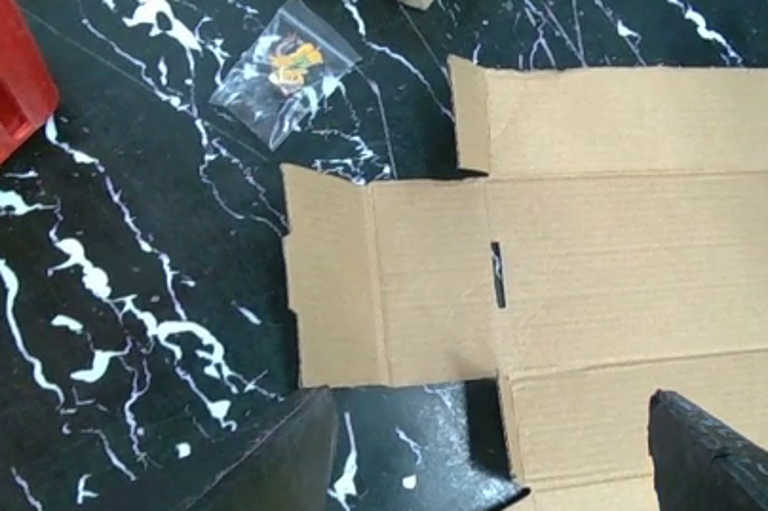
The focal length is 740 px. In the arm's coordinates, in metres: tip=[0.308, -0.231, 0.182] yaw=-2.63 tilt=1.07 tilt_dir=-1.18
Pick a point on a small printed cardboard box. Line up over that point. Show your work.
Small printed cardboard box: at (708, 236)
Going straight down, the gripper lands at: (402, 432)
Error right in the image ≈ 0.143 m
Error up in the image ≈ 0.095 m
Image right, in the arm's axes = (cos(yaw), sin(yaw)) = (cos(-2.63), sin(-2.63)) = (-0.872, -0.490)
Image up, in the arm's axes = (-sin(yaw), cos(yaw)) = (0.490, -0.872)
Move = error right * image right + error up * image up = 0.143 * (-0.872, -0.490) + 0.095 * (0.490, -0.872) = (-0.078, -0.153) m
New position = tip + move = (0.308, -0.231) + (-0.078, -0.153) = (0.230, -0.384) m
Length of the move = sqrt((-0.078)^2 + (-0.153)^2) = 0.172 m
Lined up before moving (within 0.02 m)? 0.172 >= 0.02, so no
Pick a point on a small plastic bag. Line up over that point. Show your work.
Small plastic bag: at (297, 61)
Going straight down, the gripper lands at: (402, 432)
Error right in the image ≈ -0.053 m
Error up in the image ≈ 0.156 m
Image right, in the arm's axes = (cos(yaw), sin(yaw)) = (cos(-2.63), sin(-2.63)) = (-0.872, -0.490)
Image up, in the arm's axes = (-sin(yaw), cos(yaw)) = (0.490, -0.872)
Move = error right * image right + error up * image up = -0.053 * (-0.872, -0.490) + 0.156 * (0.490, -0.872) = (0.123, -0.110) m
New position = tip + move = (0.308, -0.231) + (0.123, -0.110) = (0.431, -0.341) m
Length of the move = sqrt(0.123^2 + (-0.110)^2) = 0.165 m
Lined up before moving (within 0.02 m)? 0.165 >= 0.02, so no
